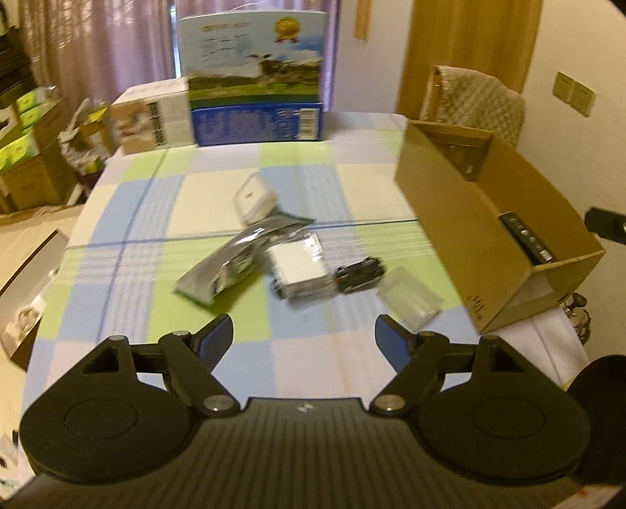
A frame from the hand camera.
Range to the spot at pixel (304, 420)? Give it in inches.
2.2

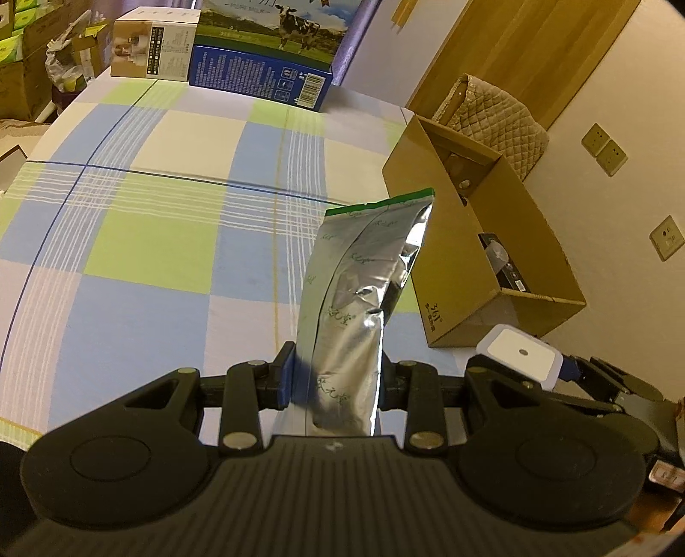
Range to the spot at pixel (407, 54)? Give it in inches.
32.7

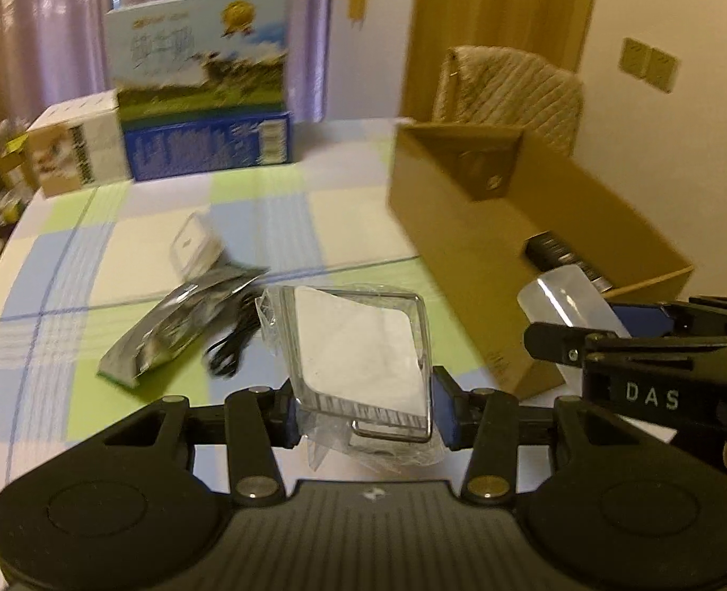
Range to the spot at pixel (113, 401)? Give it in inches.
12.3

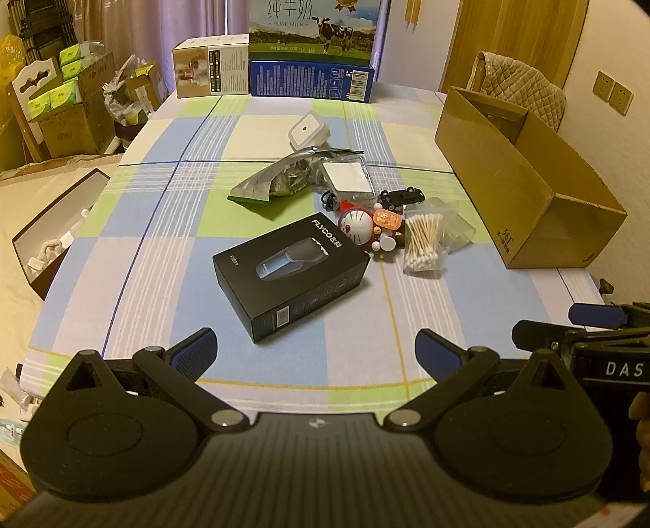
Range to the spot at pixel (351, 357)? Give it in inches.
10.7

